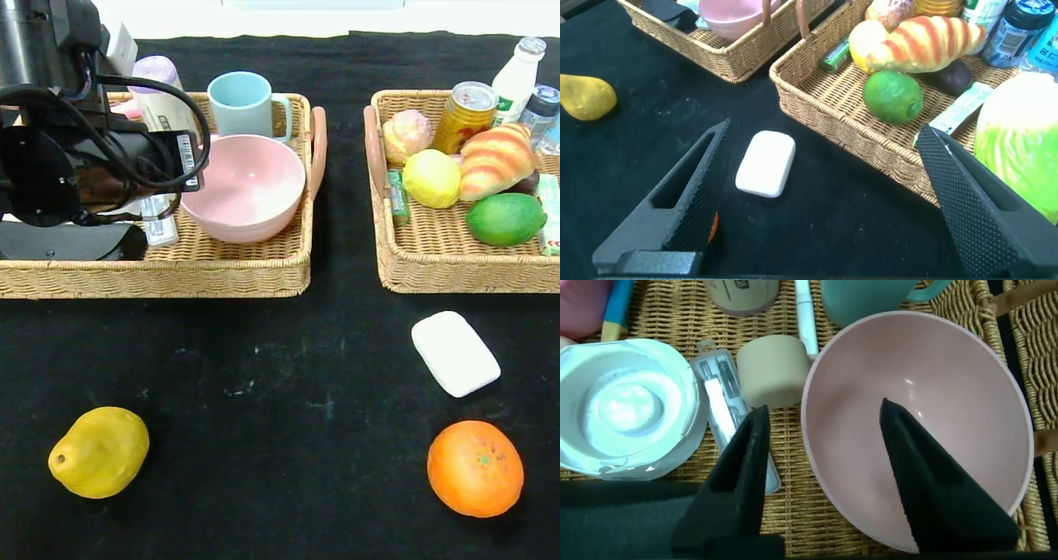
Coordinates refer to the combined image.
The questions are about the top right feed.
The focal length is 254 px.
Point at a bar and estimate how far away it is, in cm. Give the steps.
Position in the image: (767, 162)
Edges: (756, 194), (776, 132)
Span in the image = √((776 - 756)² + (194 - 132)²) = 65 px
Real span ≈ 8.7 cm
Distance = focal length · real span / span in the image = 254 · 8.7 / 65 = 34.0 cm
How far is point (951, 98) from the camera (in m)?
0.36
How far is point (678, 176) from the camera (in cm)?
9.0
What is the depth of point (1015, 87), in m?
0.27
